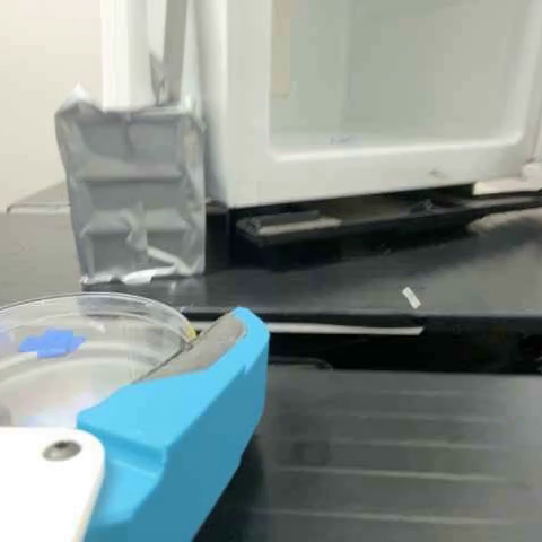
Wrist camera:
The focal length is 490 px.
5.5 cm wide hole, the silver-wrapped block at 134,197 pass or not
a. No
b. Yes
a. No
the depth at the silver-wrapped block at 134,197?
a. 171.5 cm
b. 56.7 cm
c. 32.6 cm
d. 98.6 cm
c. 32.6 cm
